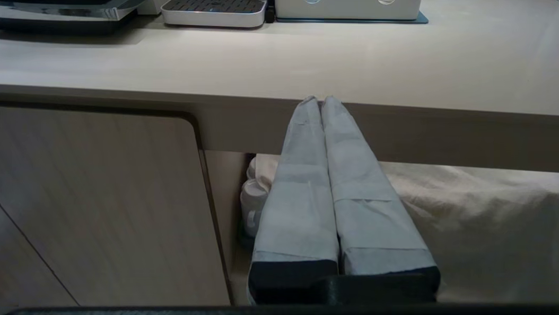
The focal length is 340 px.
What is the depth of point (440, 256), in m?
0.758
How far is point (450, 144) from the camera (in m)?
0.471
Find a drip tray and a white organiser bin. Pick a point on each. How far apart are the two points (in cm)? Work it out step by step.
Drip tray: at (218, 11), depth ~ 62.5 cm
White organiser bin: at (347, 2), depth ~ 65.1 cm
Difference across the image ~ 24.1 cm
Depth difference = 65.1 - 62.5 = 2.6 cm
Distance = sqrt(difference across the image**2 + depth difference**2) = sqrt(24.1**2 + 2.6**2) = 24.2 cm
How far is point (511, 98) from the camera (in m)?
0.456
